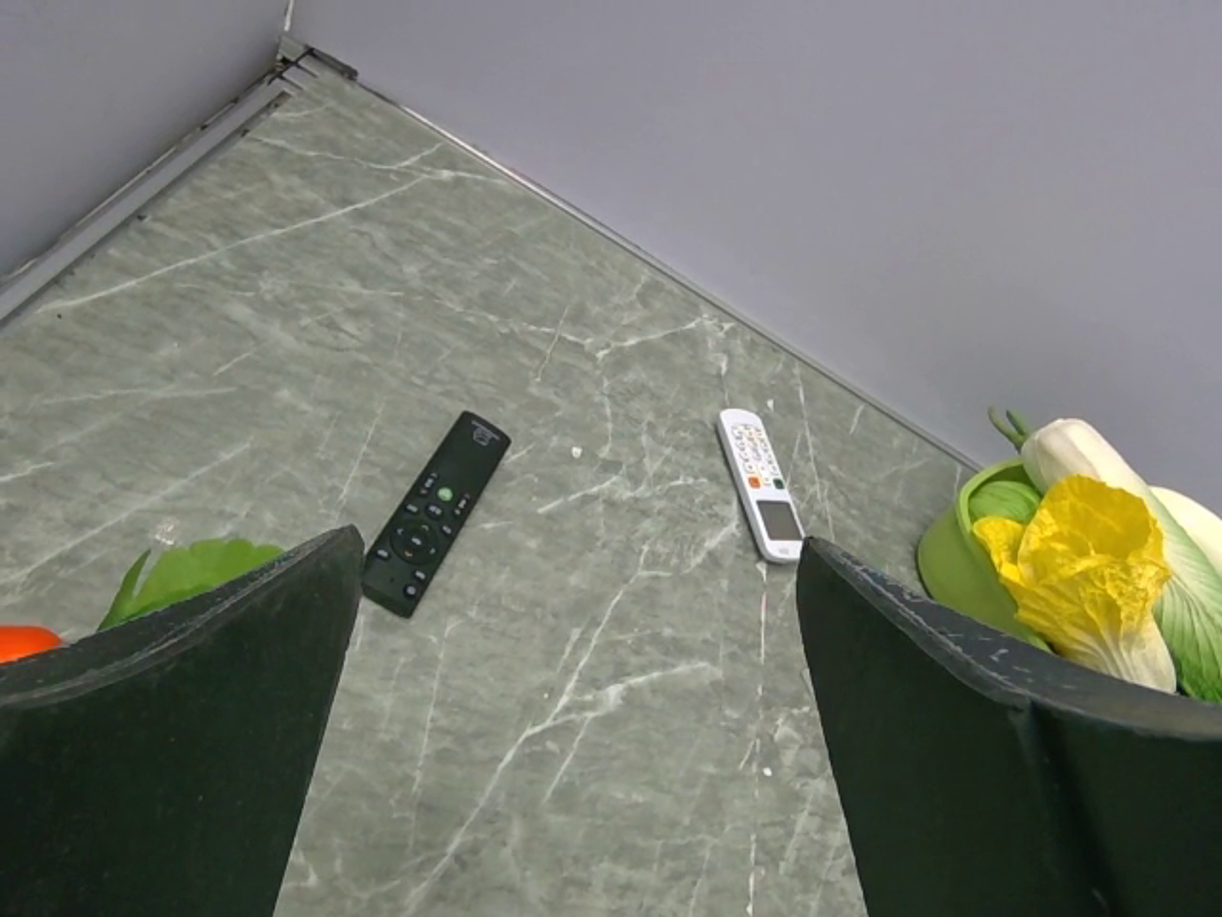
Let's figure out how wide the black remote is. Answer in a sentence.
The true width of the black remote is 3.7 cm.
